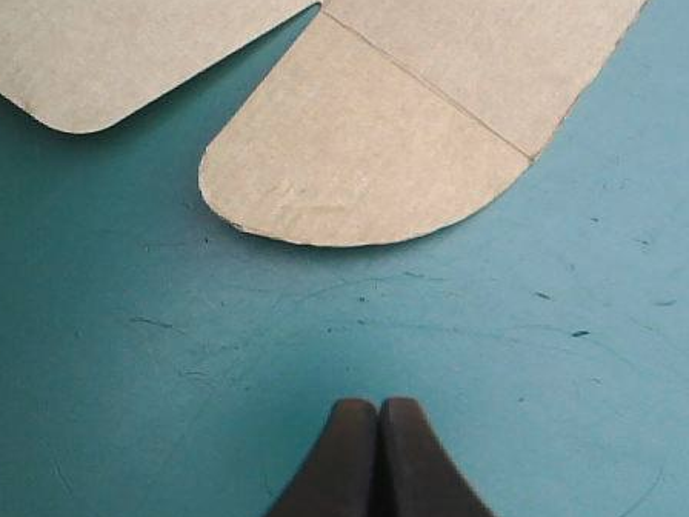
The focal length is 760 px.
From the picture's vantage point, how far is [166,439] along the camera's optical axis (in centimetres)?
27.2

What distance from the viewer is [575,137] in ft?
0.94

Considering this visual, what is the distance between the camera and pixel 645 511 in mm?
274

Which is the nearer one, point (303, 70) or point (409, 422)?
point (409, 422)

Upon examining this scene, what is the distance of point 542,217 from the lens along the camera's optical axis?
28.3 centimetres

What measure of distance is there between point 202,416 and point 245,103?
11.3cm

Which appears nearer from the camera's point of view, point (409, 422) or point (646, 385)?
point (409, 422)

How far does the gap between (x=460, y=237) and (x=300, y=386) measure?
80mm

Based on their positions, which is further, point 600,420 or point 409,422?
point 600,420

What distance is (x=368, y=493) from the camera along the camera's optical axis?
9.3cm

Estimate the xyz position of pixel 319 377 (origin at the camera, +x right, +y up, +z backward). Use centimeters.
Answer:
(-0.9, -4.3, -27.5)

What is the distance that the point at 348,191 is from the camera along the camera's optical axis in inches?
10.60

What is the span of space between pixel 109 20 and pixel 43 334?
0.376 feet

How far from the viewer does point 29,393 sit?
0.892ft

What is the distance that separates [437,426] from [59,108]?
175 mm

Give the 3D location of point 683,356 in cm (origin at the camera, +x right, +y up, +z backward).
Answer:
(12.6, -3.6, -28.0)

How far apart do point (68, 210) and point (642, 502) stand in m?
0.23

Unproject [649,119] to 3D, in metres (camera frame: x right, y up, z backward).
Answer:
(0.116, 0.053, -0.287)

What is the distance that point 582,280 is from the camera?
0.922ft

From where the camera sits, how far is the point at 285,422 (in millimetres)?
274

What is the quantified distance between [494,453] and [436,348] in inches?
1.69
